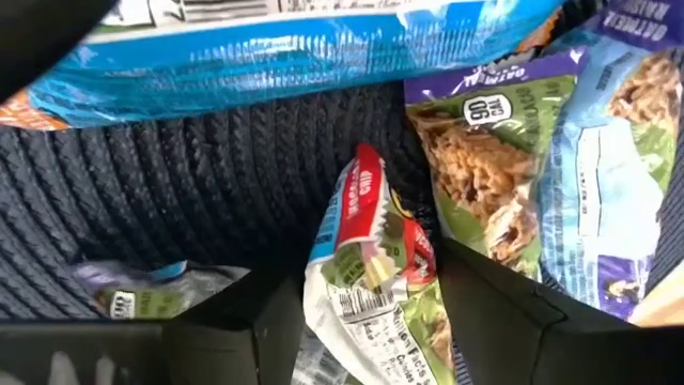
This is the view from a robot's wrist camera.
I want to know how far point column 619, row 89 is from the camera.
8.3 cm
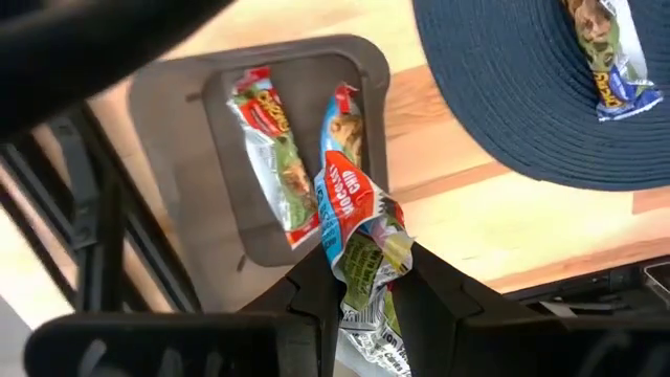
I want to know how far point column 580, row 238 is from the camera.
30.6 cm
